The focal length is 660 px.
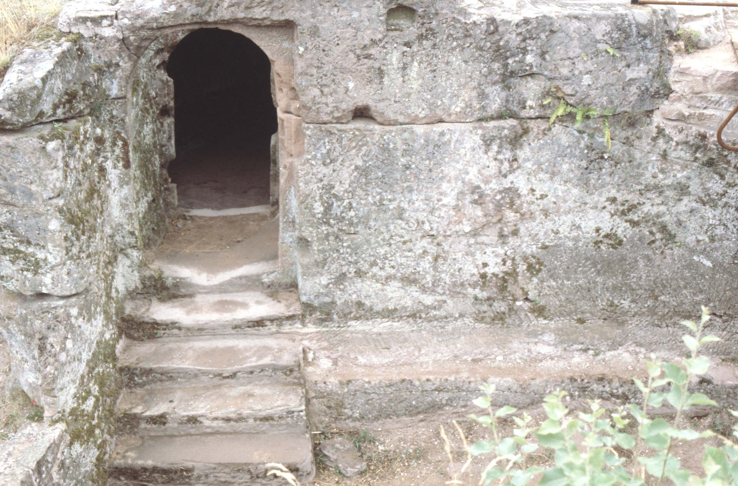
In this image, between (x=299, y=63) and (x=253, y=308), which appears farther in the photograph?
(x=253, y=308)

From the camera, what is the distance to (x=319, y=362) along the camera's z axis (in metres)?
4.30

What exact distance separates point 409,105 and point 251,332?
5.94 feet

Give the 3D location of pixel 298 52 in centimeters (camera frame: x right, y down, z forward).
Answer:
(-40, -107, 373)

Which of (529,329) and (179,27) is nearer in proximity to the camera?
(179,27)

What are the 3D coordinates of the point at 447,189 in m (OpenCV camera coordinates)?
(0.48, -0.33, 4.11)

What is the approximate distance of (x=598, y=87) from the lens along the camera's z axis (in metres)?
3.87

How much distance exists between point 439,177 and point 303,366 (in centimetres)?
148

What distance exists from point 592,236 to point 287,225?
199 cm

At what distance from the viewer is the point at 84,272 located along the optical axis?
3.64 m

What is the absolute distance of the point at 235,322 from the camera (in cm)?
436

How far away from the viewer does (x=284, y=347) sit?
4.32m

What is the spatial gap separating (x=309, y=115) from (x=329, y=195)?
516 millimetres

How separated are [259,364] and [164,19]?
2.12m

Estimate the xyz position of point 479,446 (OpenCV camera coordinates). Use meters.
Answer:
(0.32, 0.60, 1.94)

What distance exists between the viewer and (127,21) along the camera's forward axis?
3.68 metres

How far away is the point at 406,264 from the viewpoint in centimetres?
429

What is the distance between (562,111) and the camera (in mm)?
3906

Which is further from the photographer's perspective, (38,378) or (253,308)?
(253,308)

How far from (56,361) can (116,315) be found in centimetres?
76

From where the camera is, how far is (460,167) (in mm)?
4055
